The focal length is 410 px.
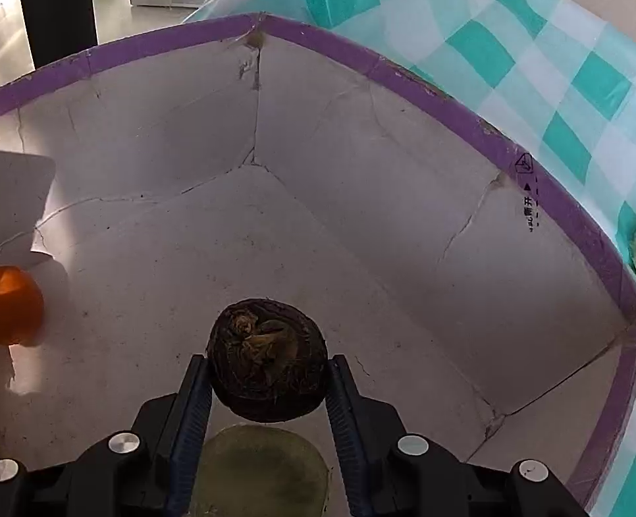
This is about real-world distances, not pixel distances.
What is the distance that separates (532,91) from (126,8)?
53.8 cm

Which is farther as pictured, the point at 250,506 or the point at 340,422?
the point at 250,506

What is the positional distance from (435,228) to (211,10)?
174mm

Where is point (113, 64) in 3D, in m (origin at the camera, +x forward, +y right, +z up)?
(0.171, -0.101, 0.101)

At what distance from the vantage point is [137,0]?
1.509 feet

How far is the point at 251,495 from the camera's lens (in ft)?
0.43

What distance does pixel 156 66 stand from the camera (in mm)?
186

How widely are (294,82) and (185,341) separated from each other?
0.16 meters

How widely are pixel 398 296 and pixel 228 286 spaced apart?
0.10 m

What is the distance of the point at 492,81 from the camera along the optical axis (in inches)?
11.59

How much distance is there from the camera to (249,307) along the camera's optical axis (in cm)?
12.1

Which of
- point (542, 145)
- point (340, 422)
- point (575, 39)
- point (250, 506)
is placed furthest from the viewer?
point (575, 39)

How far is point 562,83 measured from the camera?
325 millimetres

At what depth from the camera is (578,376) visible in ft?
0.46

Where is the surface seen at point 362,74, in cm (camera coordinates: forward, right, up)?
(18.8, 2.4, 9.2)

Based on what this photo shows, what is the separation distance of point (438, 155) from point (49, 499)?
191mm

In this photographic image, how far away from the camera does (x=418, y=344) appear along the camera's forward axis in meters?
0.22

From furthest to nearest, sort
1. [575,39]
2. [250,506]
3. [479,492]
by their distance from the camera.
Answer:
[575,39] → [250,506] → [479,492]

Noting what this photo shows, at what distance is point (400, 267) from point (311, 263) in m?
0.05

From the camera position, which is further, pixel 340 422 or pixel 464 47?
pixel 464 47

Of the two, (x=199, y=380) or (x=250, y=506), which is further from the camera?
(x=250, y=506)

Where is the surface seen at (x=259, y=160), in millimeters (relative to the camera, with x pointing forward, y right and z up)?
(280, -40, 70)

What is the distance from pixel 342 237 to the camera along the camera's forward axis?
25.1cm
